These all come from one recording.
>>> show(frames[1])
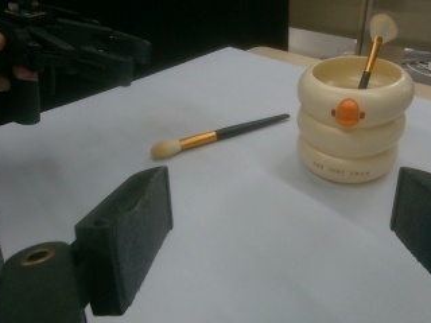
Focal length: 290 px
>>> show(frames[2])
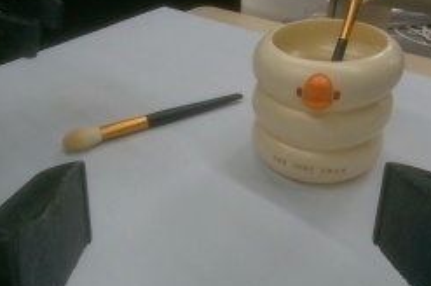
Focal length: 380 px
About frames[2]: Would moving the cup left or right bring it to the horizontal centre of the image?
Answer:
Left
